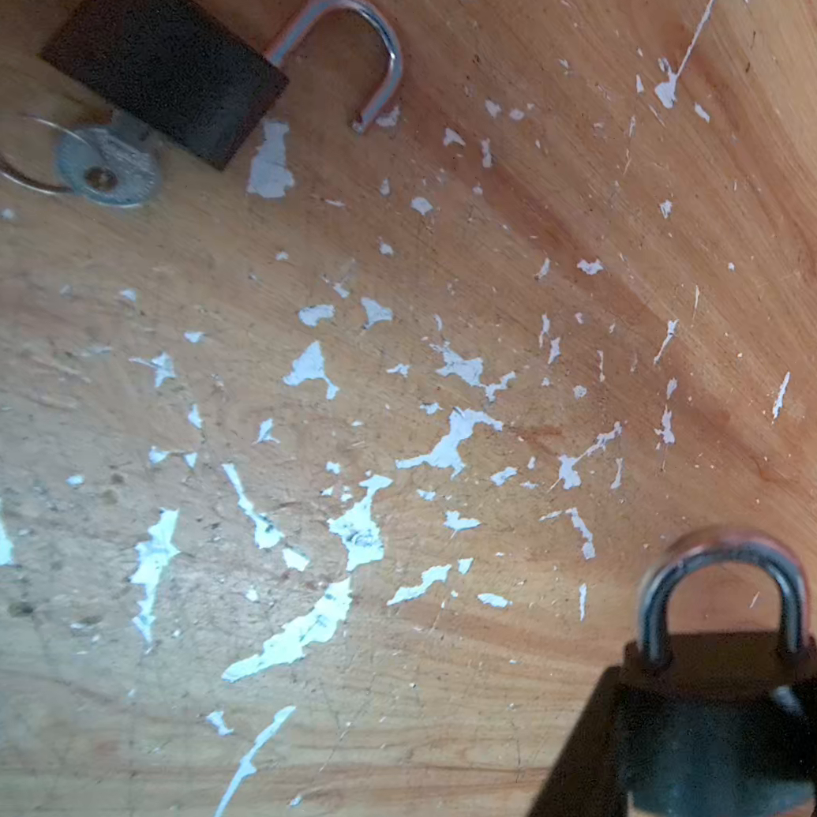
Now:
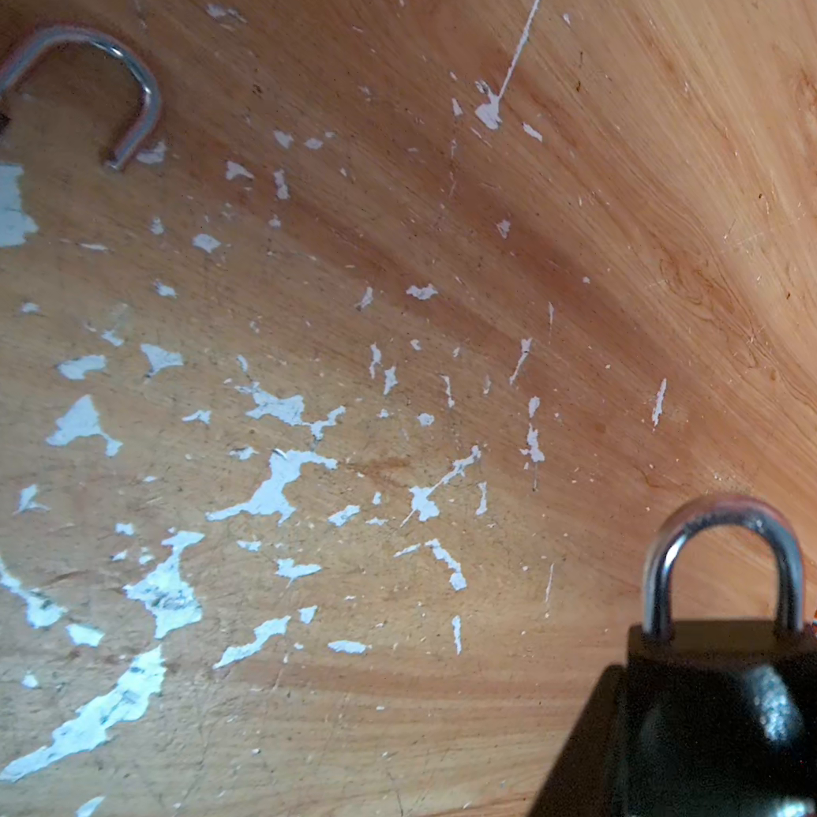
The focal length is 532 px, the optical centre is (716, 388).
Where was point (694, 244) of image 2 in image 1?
out of view
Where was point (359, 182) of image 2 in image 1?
[549, 155]
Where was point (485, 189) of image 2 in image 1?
[654, 167]
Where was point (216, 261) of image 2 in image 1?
[427, 224]
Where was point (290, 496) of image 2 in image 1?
[462, 452]
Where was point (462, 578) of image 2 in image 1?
[592, 548]
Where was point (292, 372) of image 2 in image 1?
[476, 335]
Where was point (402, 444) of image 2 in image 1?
[557, 413]
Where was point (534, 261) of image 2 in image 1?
[688, 243]
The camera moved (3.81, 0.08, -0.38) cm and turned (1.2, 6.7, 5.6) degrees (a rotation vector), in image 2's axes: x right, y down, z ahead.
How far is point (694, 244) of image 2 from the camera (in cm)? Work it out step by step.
Match in image 1: out of view, so can't triangulate
Depth ~ 34.0 cm
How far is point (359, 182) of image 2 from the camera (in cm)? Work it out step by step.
Match in image 1: (549, 155)
Lens distortion: small, but non-square pixels can throw off triangulation
Depth ~ 19.3 cm
